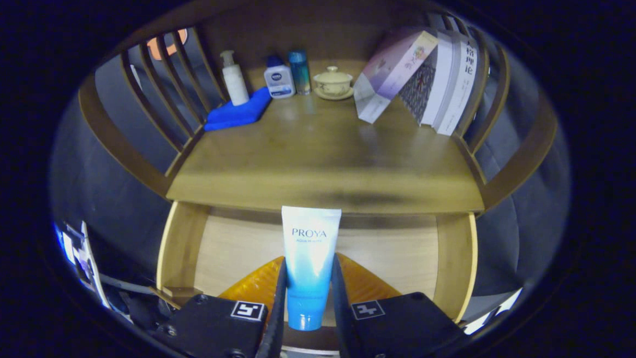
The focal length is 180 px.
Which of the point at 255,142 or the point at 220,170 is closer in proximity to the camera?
the point at 220,170

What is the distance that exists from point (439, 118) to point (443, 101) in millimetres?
42

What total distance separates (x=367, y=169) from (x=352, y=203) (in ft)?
0.198

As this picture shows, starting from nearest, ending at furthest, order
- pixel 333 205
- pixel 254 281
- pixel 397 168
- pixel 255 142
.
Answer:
pixel 254 281 → pixel 333 205 → pixel 397 168 → pixel 255 142

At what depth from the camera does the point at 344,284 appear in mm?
88

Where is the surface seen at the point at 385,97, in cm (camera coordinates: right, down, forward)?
(10.8, -15.0, 23.6)

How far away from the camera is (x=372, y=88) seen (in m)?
0.251

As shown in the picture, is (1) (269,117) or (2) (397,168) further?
(1) (269,117)

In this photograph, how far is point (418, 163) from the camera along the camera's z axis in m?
0.228

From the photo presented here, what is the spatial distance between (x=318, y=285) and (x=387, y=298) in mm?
64

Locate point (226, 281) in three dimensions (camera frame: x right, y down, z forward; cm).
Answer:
(-17.1, 21.7, 24.0)

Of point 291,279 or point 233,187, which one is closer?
point 291,279

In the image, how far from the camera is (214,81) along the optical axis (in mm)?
324

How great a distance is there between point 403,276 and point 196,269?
1.325 feet

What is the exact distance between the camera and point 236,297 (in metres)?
0.067

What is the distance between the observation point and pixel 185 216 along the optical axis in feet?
0.834

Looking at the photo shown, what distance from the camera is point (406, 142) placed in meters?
0.255

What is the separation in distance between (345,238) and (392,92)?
29.2cm

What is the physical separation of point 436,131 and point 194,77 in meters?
0.522

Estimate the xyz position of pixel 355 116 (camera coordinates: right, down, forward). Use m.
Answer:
(0.072, -0.137, 0.309)

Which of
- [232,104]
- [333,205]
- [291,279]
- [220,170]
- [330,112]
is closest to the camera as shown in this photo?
[291,279]

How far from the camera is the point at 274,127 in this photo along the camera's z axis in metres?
0.309

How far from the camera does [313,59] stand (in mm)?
312
